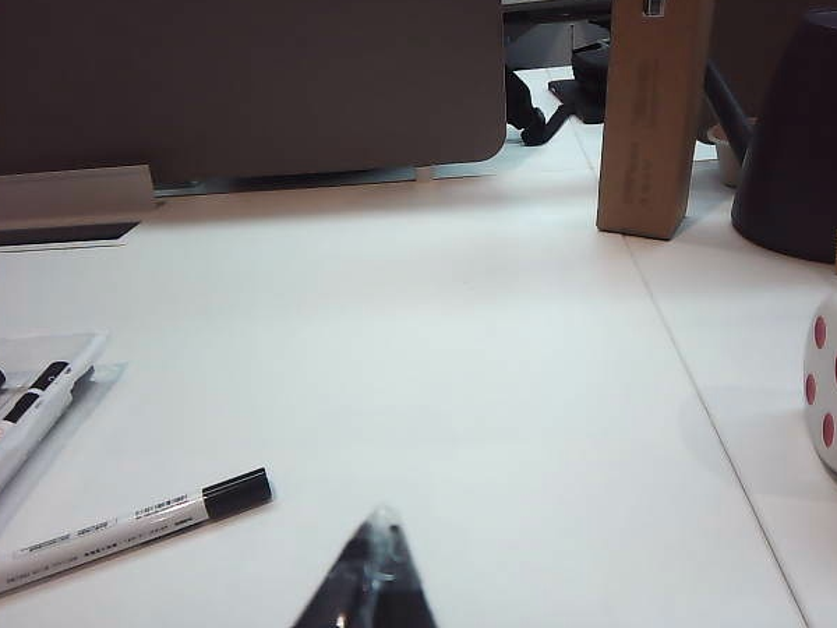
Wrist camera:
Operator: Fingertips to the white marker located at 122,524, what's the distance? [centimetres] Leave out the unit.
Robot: 27.0
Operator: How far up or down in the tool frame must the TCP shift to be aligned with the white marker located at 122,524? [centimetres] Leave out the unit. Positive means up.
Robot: -17.7
